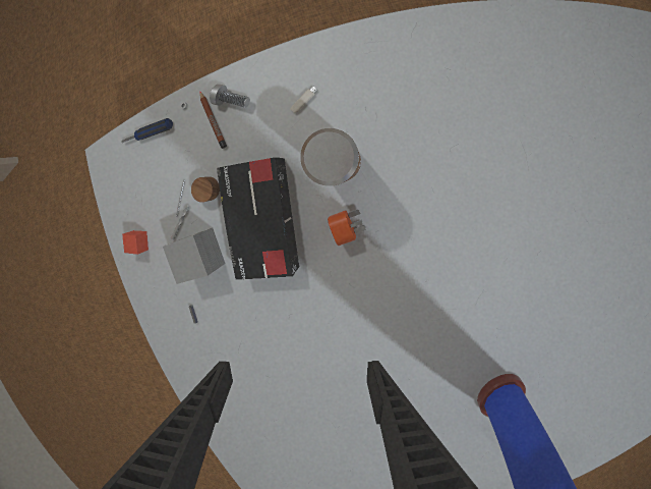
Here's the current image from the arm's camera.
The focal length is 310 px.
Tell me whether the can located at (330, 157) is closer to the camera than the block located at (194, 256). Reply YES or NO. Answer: YES.
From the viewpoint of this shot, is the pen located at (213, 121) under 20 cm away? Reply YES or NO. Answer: NO.
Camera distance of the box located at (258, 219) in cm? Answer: 38.5 cm.
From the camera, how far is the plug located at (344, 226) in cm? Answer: 37.7 cm.
